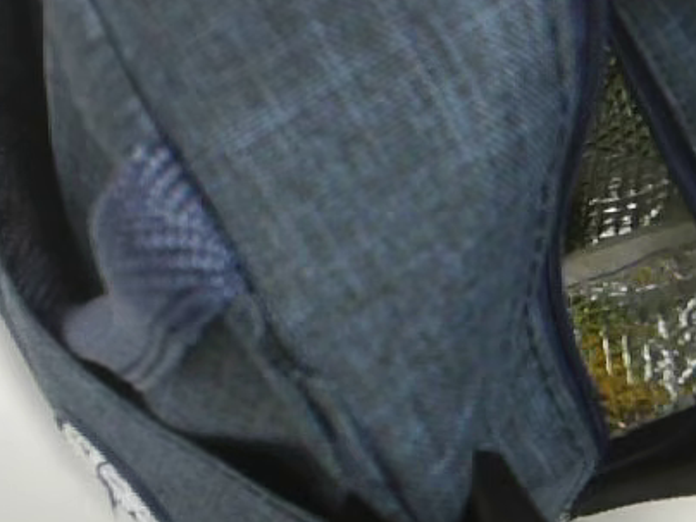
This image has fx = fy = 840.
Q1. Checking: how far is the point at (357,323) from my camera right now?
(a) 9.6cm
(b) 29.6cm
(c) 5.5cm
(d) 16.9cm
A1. a

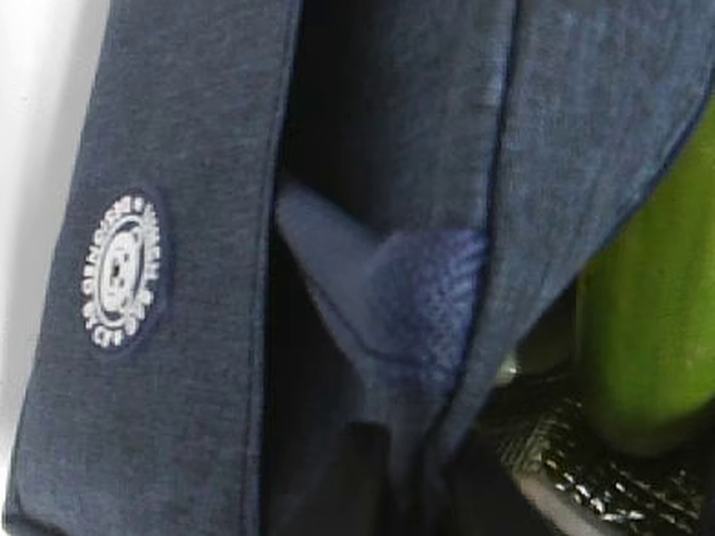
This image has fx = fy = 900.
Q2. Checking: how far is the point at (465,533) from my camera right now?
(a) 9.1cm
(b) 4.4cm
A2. a

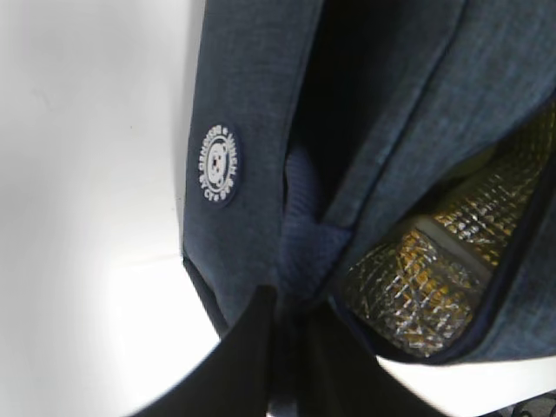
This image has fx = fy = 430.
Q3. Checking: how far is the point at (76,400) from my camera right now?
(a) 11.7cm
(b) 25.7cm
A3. b

